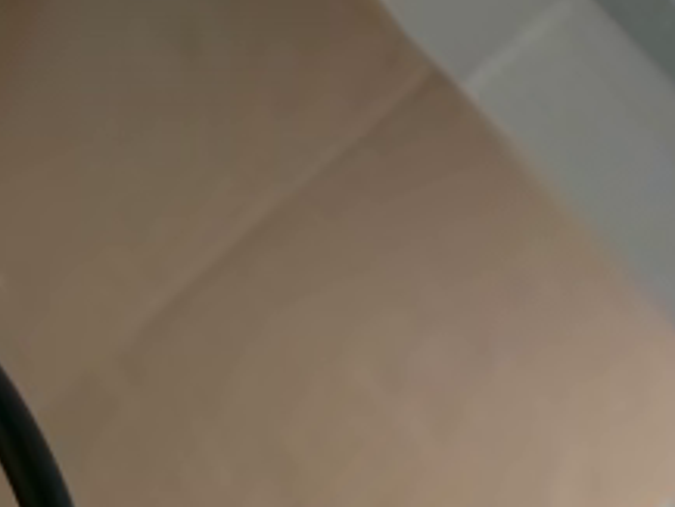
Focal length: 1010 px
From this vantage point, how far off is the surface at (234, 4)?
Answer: 34.4 in
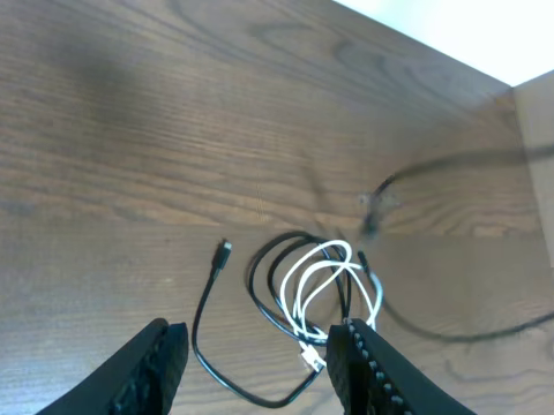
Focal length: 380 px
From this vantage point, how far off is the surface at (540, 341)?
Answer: 27.3 in
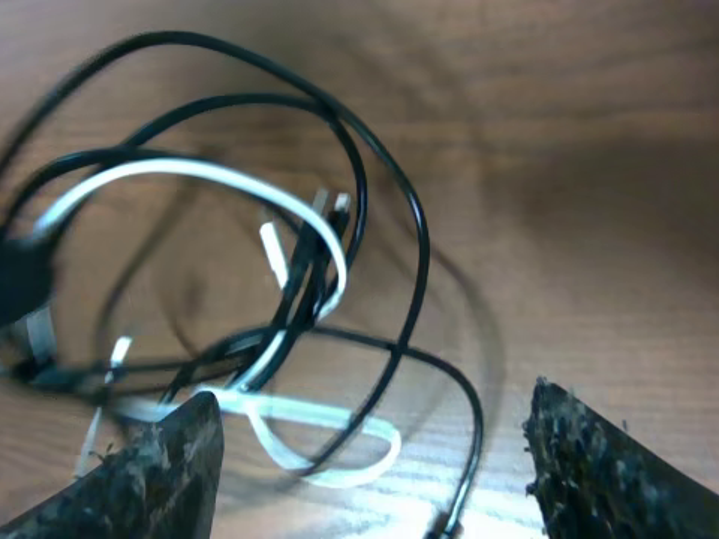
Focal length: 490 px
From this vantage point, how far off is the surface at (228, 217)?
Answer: 12.0 in
